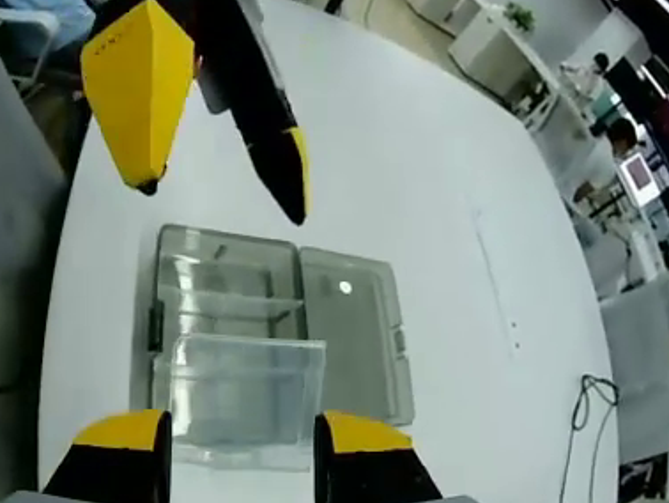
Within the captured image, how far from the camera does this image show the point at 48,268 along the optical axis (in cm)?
24.1

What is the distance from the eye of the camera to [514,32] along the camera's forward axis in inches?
122.32

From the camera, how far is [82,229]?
25.7 centimetres

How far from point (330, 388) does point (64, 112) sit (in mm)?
1239

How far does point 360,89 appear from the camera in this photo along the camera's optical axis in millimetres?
591

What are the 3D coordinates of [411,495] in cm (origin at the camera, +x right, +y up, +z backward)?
(1.9, -4.9, -6.4)

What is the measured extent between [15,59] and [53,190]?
0.78 meters

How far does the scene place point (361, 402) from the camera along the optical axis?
1.008 feet

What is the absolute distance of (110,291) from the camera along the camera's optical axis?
0.25 meters

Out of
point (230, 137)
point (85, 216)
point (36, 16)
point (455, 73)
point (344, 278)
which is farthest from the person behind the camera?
point (455, 73)

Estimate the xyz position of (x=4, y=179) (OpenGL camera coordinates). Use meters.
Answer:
(-0.220, 0.051, -0.178)

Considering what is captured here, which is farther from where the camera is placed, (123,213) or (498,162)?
(498,162)

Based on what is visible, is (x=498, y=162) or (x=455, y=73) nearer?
(x=498, y=162)

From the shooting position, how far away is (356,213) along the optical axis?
44.0 cm

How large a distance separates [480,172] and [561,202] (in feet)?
1.65

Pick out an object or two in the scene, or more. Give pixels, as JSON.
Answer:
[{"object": "clear divider", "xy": [241, 410]}]

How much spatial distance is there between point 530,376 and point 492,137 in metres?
0.58

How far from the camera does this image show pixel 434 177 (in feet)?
1.91
